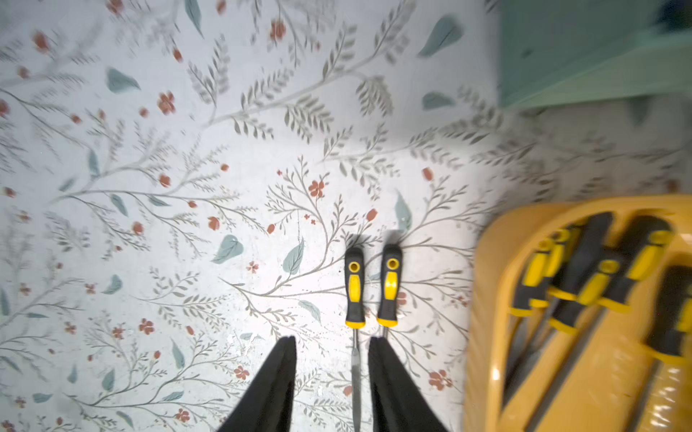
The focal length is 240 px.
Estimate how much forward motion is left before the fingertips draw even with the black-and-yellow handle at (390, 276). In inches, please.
The black-and-yellow handle at (390, 276): 3.3in.
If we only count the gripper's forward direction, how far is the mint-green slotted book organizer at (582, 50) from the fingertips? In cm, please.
6.5cm in the pointing direction.
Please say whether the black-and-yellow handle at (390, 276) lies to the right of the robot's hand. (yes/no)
yes
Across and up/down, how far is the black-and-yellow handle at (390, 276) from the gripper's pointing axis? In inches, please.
Move 1.6in right and 1.4in down.
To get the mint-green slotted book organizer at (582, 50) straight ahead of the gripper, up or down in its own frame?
Move up.
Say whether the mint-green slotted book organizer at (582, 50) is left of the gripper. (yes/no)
no
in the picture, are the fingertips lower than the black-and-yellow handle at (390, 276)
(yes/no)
Yes.
